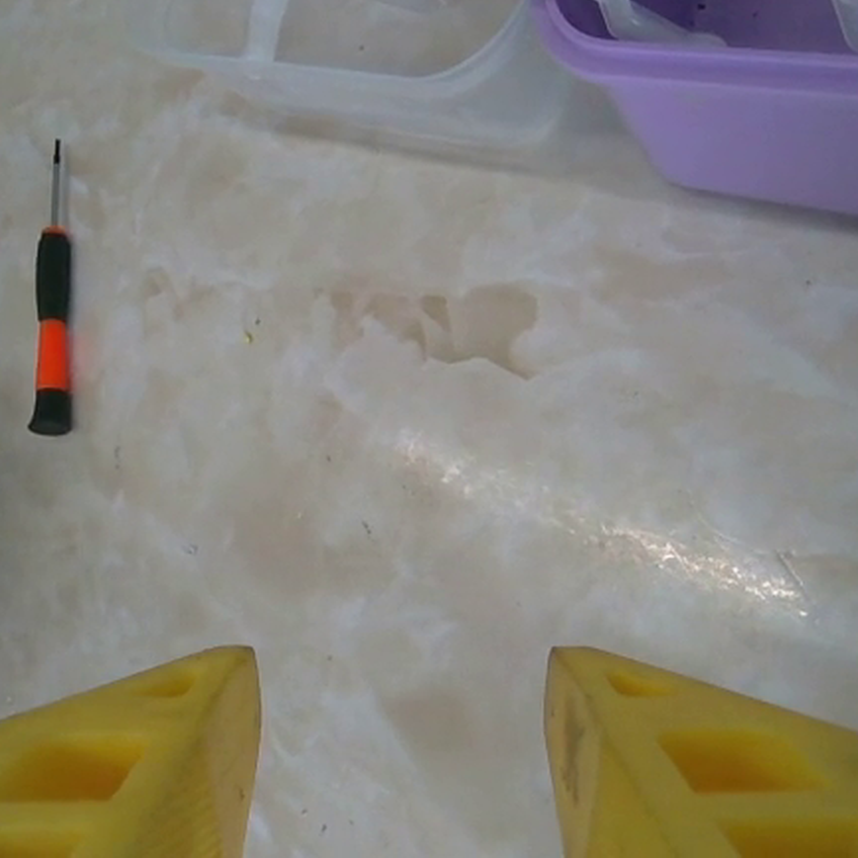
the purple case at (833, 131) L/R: right
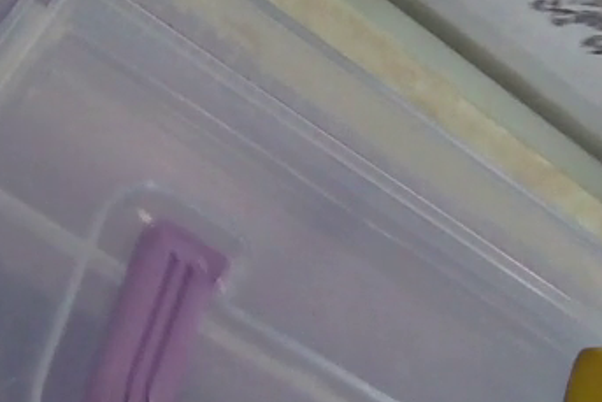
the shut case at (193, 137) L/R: left
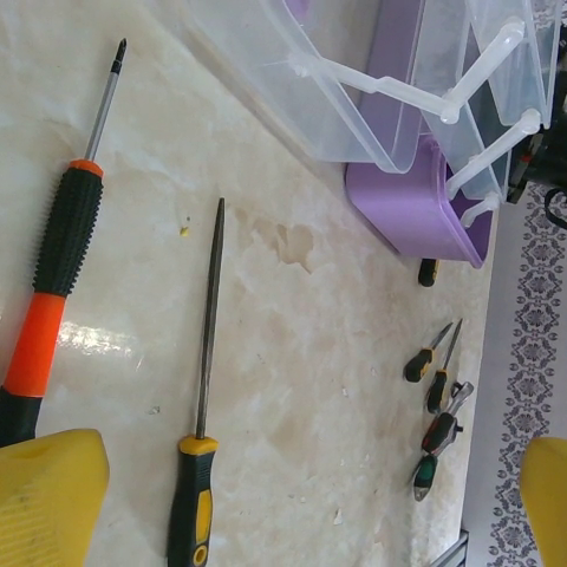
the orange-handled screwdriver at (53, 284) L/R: left
